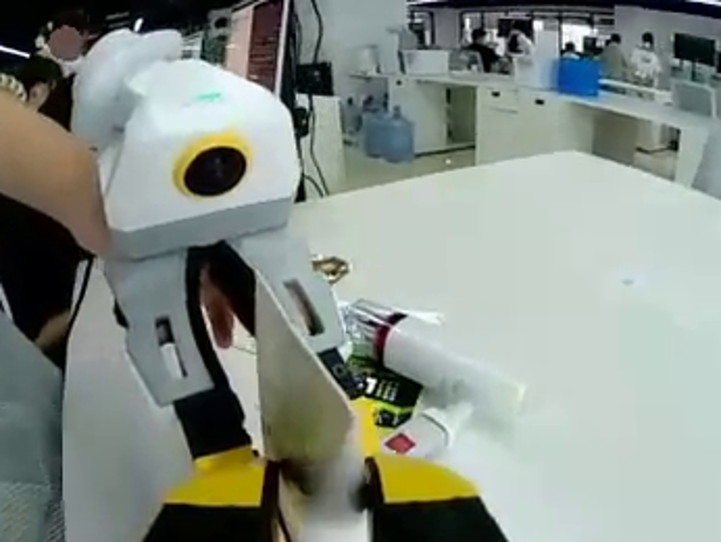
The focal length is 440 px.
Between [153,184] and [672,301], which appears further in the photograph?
[672,301]

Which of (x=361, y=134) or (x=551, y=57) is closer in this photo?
(x=551, y=57)

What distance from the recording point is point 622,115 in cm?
269.0

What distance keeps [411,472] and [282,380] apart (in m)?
0.039

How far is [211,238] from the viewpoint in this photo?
166 millimetres

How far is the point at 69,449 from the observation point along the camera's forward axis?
0.878 ft

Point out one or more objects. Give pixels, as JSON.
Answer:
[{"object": "worktop", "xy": [705, 392]}]

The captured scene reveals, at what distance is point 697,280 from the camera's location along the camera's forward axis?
448 mm

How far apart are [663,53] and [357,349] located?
5819 mm

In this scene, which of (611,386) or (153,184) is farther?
(611,386)

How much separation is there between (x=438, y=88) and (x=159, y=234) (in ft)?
12.700

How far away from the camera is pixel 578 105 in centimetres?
233.0

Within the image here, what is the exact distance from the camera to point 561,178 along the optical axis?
2.697 feet

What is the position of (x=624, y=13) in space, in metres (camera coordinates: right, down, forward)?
(3.446, -3.230, 4.133)

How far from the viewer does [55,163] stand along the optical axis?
203 millimetres

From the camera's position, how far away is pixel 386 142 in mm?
3628

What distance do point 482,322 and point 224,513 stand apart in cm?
36.5

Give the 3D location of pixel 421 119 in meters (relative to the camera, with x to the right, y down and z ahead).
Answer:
(0.552, -1.319, 3.666)
